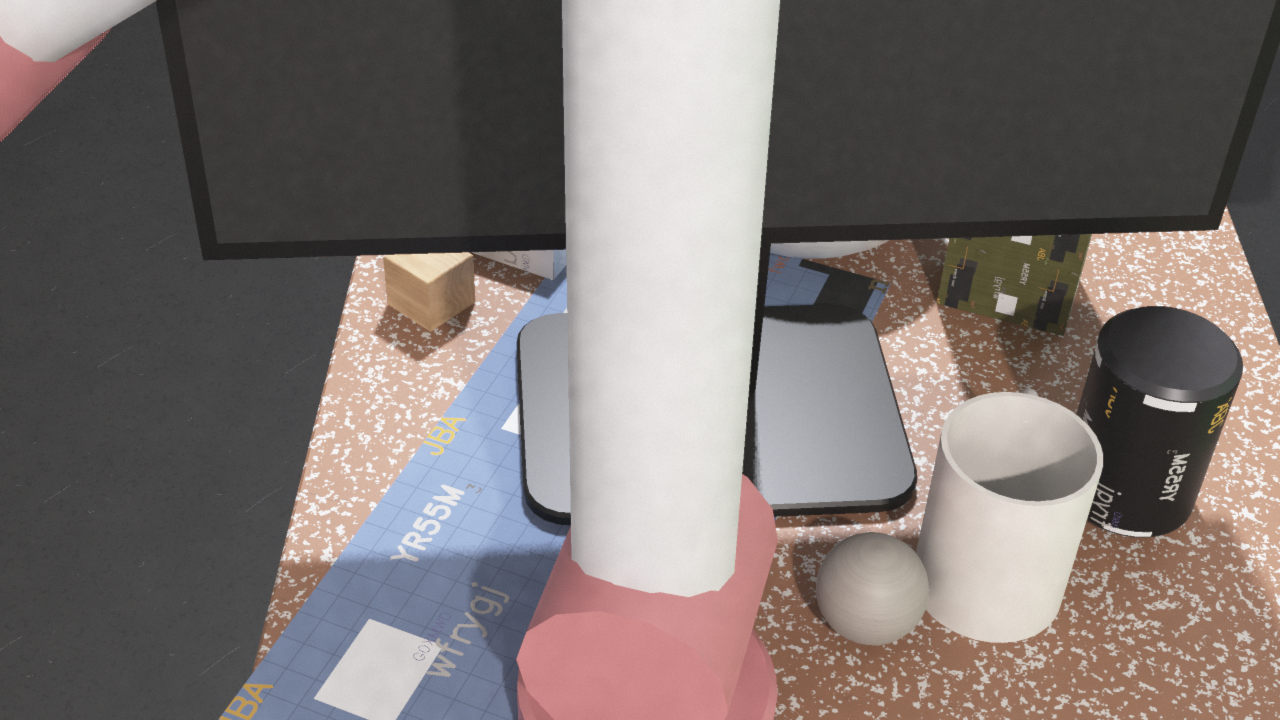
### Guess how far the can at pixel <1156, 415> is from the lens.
Relative to the camera, the can at pixel <1156, 415> sits at a depth of 85.7 cm.

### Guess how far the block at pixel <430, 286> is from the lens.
Relative to the camera, the block at pixel <430, 286> sits at a depth of 100.7 cm.

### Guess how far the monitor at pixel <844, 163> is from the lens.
Relative to the camera, the monitor at pixel <844, 163> sits at a depth of 86.5 cm.

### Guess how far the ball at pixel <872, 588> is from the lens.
Relative to the camera, the ball at pixel <872, 588> sits at a depth of 82.3 cm.

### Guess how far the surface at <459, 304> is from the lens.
Relative to the camera, the surface at <459, 304> sits at a depth of 103.8 cm.

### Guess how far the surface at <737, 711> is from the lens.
Relative to the camera, the surface at <737, 711> sits at a depth of 78.4 cm.

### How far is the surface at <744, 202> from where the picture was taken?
From the viewpoint of this photo, the surface at <744, 202> is 58.2 cm away.

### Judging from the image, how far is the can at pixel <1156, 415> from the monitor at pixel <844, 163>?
The real-world distance between the can at pixel <1156, 415> and the monitor at pixel <844, 163> is approximately 20.4 cm.

